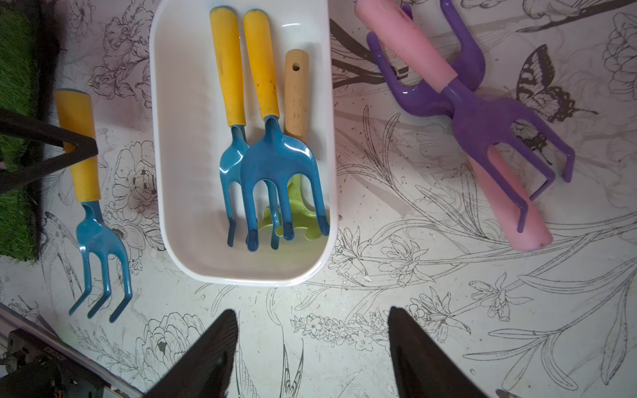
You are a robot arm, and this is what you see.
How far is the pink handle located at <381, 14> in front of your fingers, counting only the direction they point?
About 15.9 cm, forward only.
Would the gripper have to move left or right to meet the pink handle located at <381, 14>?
Easy: right.
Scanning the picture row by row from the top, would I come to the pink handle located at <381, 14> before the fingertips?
Yes.
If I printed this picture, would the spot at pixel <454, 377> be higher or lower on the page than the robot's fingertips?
The spot at pixel <454, 377> is lower in the picture.
